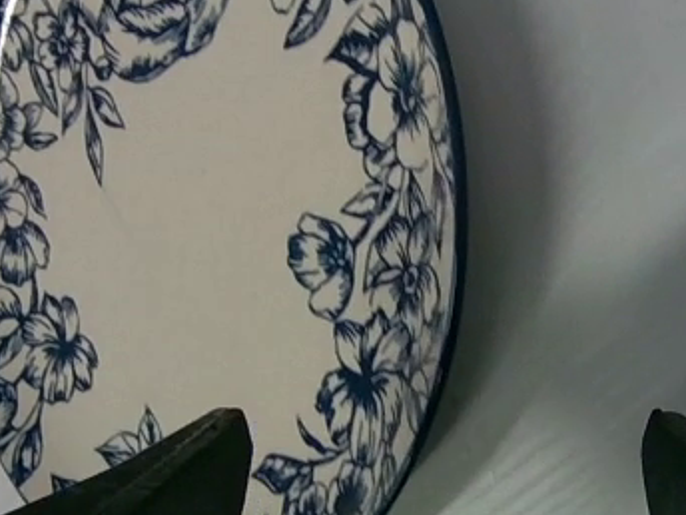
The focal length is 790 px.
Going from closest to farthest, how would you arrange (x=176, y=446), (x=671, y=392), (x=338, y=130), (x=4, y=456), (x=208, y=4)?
(x=176, y=446)
(x=671, y=392)
(x=338, y=130)
(x=208, y=4)
(x=4, y=456)

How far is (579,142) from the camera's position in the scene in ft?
0.510

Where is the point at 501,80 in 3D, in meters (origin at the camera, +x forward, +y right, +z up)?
(0.166, 0.034, 0.037)

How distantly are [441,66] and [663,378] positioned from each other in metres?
0.073

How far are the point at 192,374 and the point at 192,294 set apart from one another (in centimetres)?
2.3

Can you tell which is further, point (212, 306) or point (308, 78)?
point (212, 306)

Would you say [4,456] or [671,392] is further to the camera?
[4,456]

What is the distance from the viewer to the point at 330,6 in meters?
0.186

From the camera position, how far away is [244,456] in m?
0.148

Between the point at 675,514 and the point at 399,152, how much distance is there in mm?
94

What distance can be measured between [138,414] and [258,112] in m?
0.102

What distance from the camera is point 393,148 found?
17.5cm

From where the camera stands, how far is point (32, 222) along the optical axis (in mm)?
274

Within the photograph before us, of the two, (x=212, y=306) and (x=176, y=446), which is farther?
(x=212, y=306)

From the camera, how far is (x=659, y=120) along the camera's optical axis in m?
0.145

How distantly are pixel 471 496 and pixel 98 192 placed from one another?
15.0 cm

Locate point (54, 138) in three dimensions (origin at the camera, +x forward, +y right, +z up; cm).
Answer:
(26.5, -9.0, 3.7)

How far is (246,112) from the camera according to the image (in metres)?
0.212

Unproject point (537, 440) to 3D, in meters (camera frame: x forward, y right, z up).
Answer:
(0.163, 0.042, -0.039)

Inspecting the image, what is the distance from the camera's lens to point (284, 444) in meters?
0.205

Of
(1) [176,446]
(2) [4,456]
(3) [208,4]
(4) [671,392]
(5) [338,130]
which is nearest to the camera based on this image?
(1) [176,446]

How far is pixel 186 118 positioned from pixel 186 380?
74 millimetres

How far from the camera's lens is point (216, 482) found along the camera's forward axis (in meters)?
0.129
